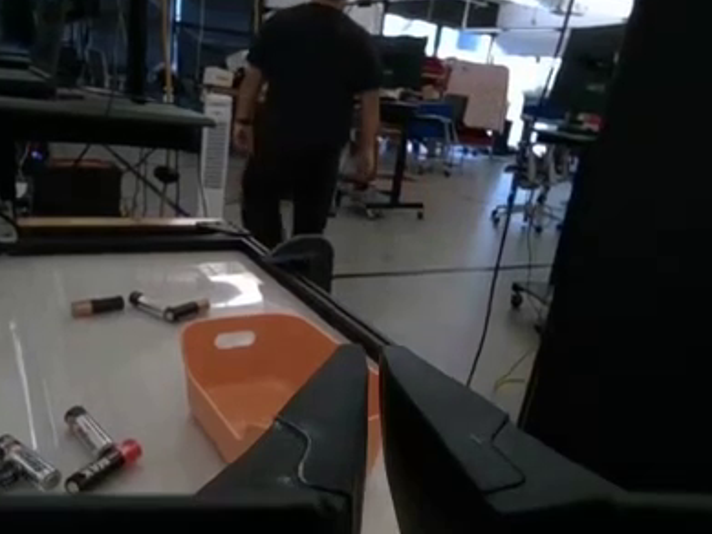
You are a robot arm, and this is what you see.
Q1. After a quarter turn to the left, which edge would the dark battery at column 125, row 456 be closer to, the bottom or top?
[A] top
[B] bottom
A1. [B]

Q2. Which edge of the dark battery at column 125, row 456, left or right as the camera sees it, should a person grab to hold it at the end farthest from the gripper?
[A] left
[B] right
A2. [A]

